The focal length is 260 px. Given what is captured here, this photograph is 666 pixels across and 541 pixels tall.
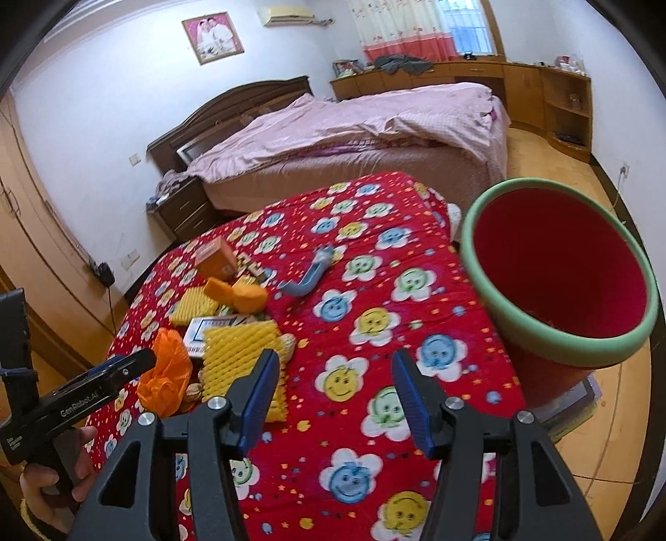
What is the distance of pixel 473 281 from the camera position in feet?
0.64

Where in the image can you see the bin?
[558,271]

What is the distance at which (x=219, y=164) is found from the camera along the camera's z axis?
5.107 ft

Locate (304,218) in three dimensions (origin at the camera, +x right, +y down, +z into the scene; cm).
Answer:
(-4.4, -10.6, 37.1)

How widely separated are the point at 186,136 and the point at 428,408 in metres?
2.47

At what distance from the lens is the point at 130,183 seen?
56.37 inches

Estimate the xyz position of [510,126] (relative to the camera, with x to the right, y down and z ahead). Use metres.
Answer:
(1.910, -1.768, 1.845)

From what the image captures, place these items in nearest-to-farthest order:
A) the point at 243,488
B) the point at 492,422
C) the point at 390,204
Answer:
the point at 492,422 < the point at 243,488 < the point at 390,204

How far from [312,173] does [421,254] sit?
0.93m

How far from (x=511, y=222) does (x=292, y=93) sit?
9.957ft

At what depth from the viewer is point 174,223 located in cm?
157.6

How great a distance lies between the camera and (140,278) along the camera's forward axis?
1712 millimetres

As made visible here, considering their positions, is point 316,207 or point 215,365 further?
point 316,207

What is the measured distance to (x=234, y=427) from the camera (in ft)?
0.23

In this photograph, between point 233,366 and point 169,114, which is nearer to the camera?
point 233,366

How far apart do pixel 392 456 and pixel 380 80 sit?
11.716 feet

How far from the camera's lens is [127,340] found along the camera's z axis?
32.4 centimetres

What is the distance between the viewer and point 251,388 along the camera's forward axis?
0.09 metres
